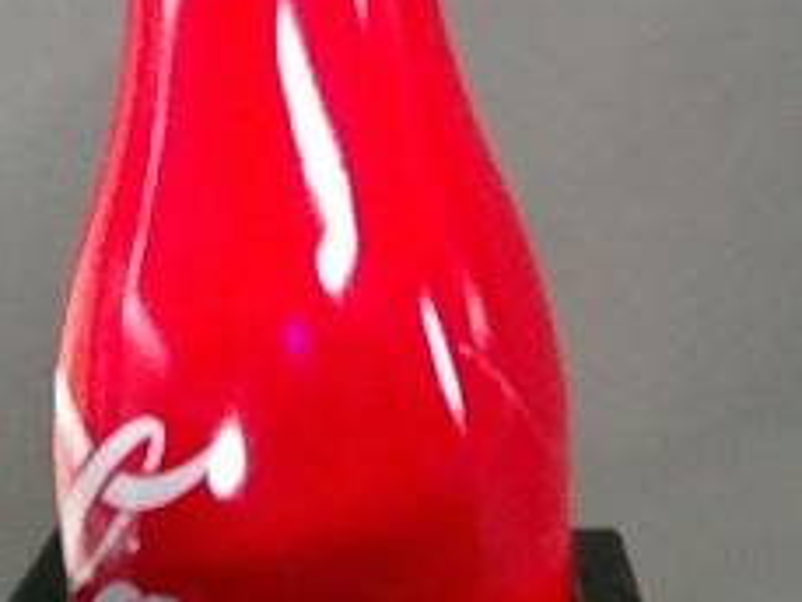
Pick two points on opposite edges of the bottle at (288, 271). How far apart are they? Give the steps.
Real span ~ 4.3 cm
Endpoints: (73, 278), (535, 264)
Span in pixels = sqrt((535 - 73)**2 + (278 - 264)**2) = 462 px
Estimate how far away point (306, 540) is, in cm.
11.4
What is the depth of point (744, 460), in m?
0.36
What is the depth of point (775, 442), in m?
0.36
